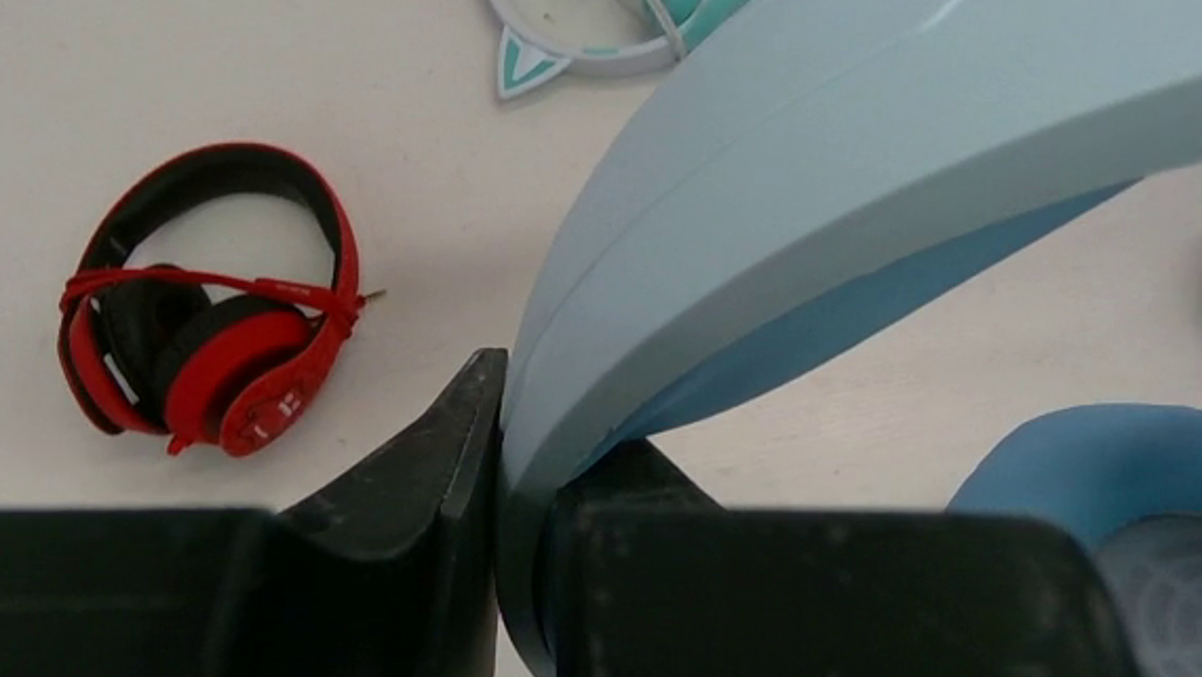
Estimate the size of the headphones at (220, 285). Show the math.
Real span ≈ 17.7 cm
Edge pixels: (138, 431), (294, 156)
Apparent span = √((294 - 138)² + (431 - 156)²) = 316 px
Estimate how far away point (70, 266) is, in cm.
51.4
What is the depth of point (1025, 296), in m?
0.50
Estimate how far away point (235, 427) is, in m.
0.41
